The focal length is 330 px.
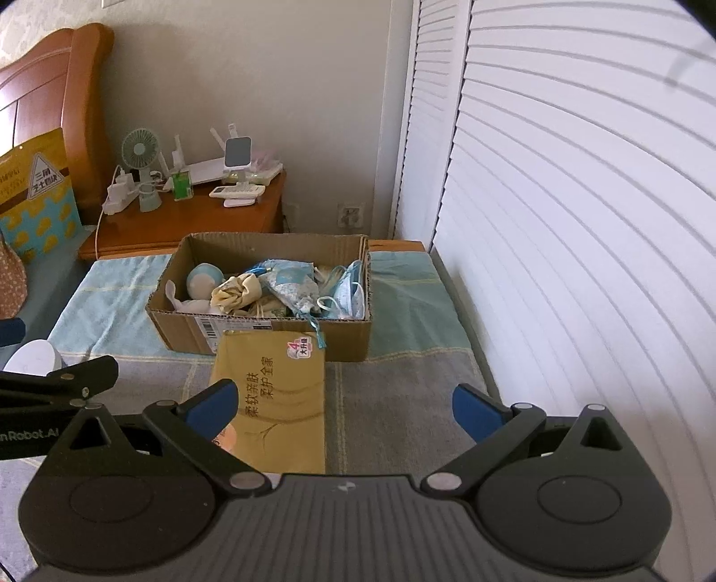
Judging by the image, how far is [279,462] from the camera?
0.20m

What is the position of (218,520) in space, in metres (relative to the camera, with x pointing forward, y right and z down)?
(0.044, -0.022, 0.035)

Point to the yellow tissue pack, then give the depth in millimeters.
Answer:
(273, 394), 239 millimeters

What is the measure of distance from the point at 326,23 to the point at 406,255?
2.291 ft

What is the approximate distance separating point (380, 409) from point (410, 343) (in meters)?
0.09

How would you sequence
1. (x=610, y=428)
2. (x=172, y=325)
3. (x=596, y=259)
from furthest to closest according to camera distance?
(x=172, y=325)
(x=596, y=259)
(x=610, y=428)

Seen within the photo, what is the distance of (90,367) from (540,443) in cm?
18.9

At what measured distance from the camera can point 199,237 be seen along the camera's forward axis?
37.9cm

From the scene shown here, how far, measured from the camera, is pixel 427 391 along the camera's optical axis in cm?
30.9

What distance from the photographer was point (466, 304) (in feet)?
1.36

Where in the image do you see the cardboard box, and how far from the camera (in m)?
(273, 334), 0.284 m

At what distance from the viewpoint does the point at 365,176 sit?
962 mm

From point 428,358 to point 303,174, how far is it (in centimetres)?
78.2

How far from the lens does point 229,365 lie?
0.842 ft

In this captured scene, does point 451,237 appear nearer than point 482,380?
No

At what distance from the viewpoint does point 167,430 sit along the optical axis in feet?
0.22

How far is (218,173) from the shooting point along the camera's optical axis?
77.8 cm

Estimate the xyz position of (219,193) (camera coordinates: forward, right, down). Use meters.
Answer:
(0.707, -0.306, -0.268)
